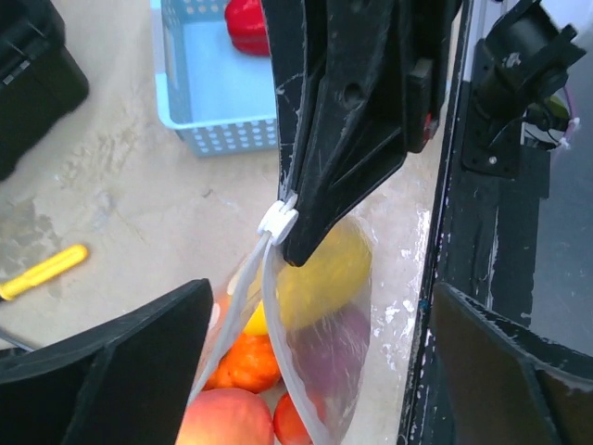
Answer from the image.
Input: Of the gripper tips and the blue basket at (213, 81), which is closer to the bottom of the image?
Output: The gripper tips are closer to the bottom edge than the blue basket at (213, 81).
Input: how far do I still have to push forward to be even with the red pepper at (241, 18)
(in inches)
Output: Approximately 15.8 inches.
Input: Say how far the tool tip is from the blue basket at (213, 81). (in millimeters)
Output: 421 millimeters in a straight line.
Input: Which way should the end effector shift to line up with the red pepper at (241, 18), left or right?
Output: For the red pepper at (241, 18), it's left.
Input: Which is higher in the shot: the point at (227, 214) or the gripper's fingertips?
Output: The point at (227, 214) is higher in the shot.
